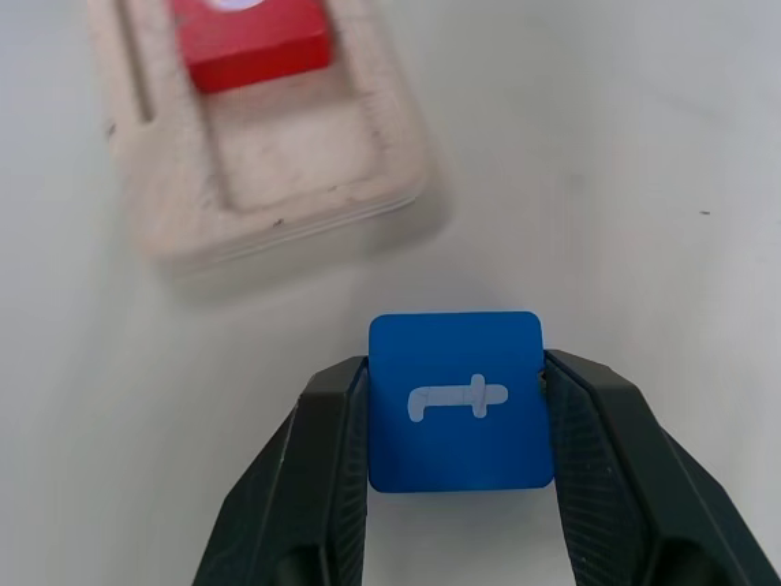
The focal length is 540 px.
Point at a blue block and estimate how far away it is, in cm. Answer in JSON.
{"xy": [459, 420], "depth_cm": 9.2}
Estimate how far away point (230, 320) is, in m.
0.109
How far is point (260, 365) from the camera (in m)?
0.108
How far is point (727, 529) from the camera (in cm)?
6.0
